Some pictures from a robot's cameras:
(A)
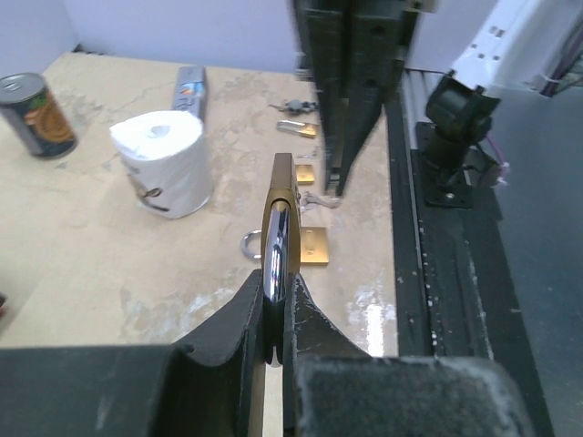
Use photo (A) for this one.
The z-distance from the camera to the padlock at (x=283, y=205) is 14 centimeters.
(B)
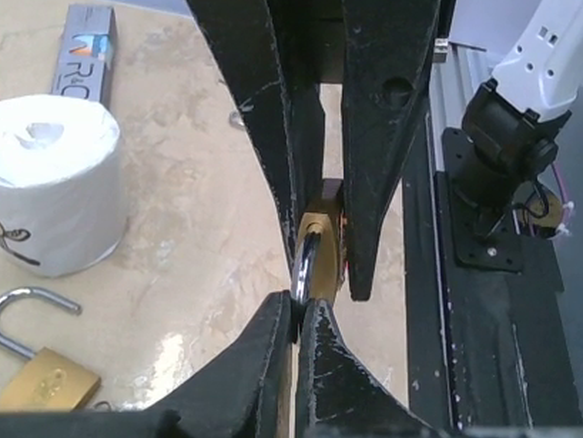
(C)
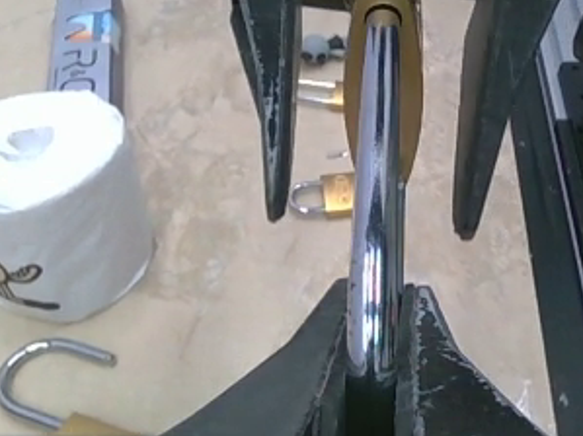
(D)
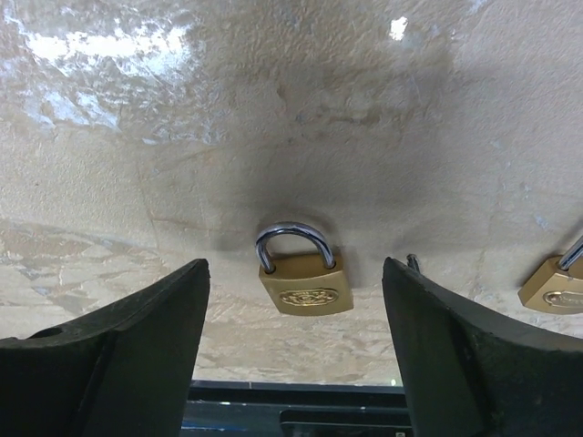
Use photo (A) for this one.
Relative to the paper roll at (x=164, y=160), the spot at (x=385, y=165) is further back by 17 centimeters.
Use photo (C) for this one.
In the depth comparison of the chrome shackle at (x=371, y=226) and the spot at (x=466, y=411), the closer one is the spot at (x=466, y=411).
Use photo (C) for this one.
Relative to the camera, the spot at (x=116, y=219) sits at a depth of 49 centimeters.
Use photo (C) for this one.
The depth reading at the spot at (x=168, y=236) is 57 centimeters.
